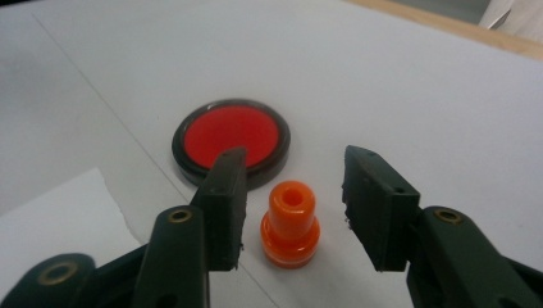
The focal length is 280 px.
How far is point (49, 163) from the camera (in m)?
0.169
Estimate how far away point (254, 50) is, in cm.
26.2
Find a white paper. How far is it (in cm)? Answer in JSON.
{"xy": [71, 221], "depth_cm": 14.1}
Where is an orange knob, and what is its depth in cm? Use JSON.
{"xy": [288, 226], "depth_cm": 10.6}
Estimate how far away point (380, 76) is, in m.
0.229
